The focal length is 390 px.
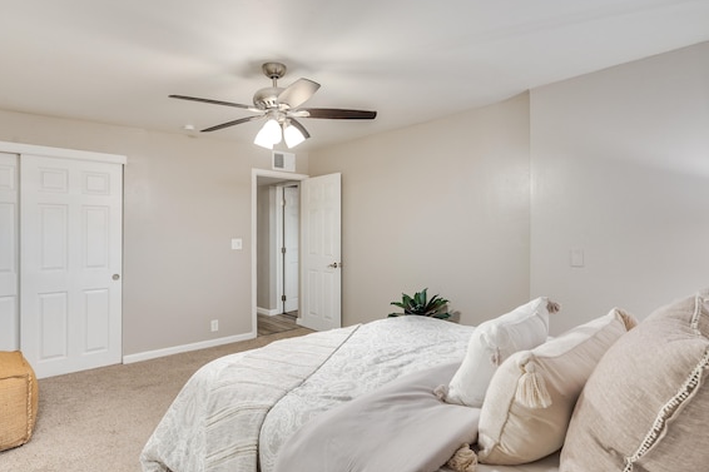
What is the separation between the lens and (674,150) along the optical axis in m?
2.40

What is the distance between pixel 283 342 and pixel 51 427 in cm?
184

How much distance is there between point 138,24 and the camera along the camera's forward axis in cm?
206

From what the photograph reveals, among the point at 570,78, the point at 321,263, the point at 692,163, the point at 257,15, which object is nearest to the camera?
the point at 257,15

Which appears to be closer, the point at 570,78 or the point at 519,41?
the point at 519,41

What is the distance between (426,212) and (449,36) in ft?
6.28

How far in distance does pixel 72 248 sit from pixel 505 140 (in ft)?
13.4

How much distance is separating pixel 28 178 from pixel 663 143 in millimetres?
4903

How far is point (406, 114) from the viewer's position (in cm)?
365

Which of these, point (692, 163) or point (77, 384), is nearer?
point (692, 163)

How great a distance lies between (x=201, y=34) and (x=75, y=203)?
250 centimetres

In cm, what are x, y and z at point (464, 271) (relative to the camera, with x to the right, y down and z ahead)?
(101, 32, 363)

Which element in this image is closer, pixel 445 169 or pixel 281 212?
pixel 445 169

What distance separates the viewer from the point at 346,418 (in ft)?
4.08

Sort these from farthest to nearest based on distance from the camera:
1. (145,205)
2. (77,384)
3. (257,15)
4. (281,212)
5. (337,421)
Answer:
(281,212) > (145,205) > (77,384) > (257,15) > (337,421)

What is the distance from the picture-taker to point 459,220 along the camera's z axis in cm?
367

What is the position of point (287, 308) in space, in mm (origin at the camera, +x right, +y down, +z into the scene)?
(-1111, 1203, 6456)

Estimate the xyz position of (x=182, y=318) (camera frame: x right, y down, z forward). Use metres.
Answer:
(-1.91, 0.92, 4.32)

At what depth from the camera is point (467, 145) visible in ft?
11.8

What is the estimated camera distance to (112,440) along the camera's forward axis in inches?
97.2

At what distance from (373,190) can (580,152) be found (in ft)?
7.06

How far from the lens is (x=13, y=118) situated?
3.43 metres

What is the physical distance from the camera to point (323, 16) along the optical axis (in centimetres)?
201
